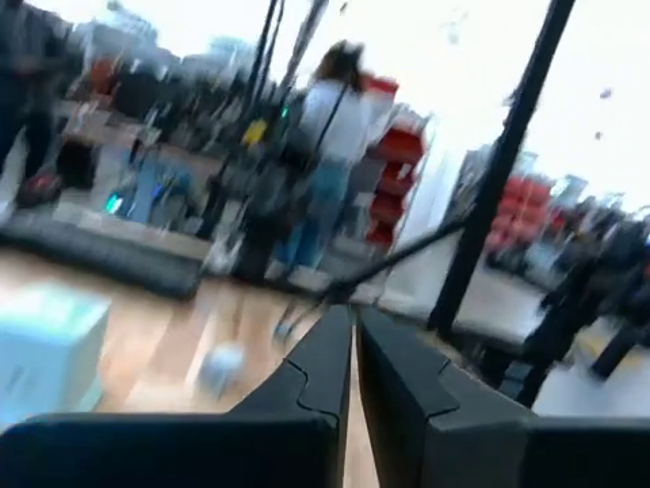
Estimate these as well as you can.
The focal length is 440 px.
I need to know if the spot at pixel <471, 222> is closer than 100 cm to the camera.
yes

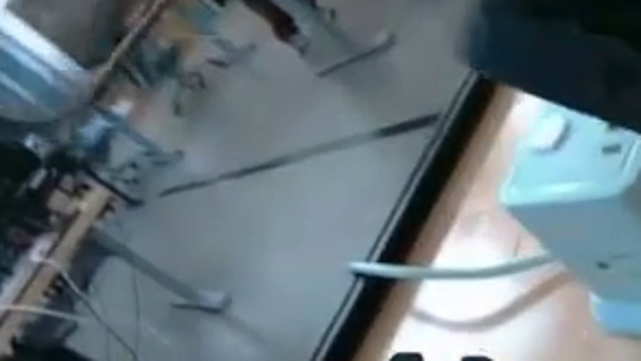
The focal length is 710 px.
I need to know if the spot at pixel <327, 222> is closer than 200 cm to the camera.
no

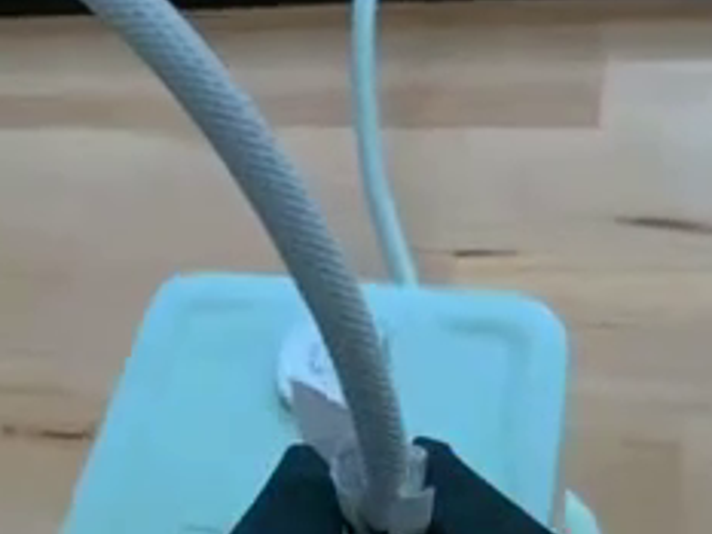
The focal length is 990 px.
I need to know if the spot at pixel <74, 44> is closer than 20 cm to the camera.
no

